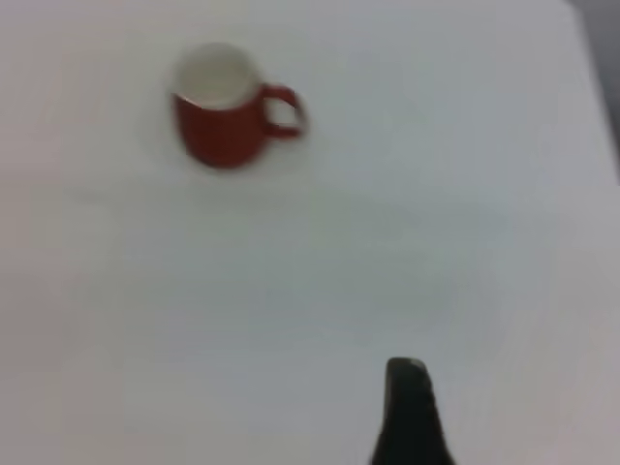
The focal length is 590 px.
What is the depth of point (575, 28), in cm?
63.1
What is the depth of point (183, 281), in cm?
48.1
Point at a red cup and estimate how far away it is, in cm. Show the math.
Location: (220, 92)
Edges: (202, 46), (258, 154)
Size in the image = √((258 - 202)² + (154 - 46)²) = 122 px
Actual size ≈ 10.3 cm
Depth = focal length · actual size / size in the image = 590 · 10.3 / 122 = 49.8 cm
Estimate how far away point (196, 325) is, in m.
0.464
